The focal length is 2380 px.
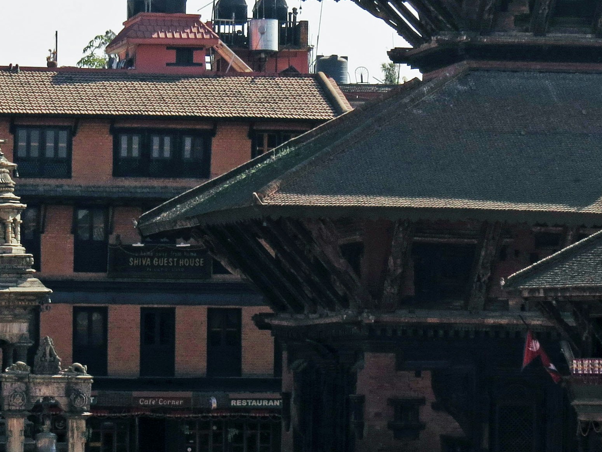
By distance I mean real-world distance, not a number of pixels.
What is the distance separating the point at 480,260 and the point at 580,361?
10.2 metres

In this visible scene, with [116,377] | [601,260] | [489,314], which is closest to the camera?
[601,260]

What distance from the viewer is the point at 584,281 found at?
44240 mm

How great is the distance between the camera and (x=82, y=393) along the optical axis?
49.3 metres

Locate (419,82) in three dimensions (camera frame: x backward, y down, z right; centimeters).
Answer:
(-5923, -356, 294)

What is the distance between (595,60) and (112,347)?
1892cm

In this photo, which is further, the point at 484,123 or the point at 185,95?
the point at 185,95

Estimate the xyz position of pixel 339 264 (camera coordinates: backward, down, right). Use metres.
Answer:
(-55.05, 0.89, 0.88)

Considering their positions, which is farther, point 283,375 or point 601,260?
point 283,375

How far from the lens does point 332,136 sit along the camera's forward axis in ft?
186

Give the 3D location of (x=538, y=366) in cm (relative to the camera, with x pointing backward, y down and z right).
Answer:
(-5581, 328, 555)

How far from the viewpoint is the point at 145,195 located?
7118cm

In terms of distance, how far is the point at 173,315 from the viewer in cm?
7165

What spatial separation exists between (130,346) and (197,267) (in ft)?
10.4

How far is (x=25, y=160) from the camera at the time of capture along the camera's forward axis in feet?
233

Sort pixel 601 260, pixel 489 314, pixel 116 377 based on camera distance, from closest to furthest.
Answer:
pixel 601 260
pixel 489 314
pixel 116 377

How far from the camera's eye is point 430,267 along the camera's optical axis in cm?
5612

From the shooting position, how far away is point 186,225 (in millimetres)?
56991

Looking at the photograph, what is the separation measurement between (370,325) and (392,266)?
4.76ft

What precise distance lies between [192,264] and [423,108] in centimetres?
1591

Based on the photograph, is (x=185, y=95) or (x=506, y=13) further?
(x=185, y=95)

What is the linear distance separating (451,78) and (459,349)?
23.6 ft

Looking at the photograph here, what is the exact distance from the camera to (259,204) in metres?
52.9
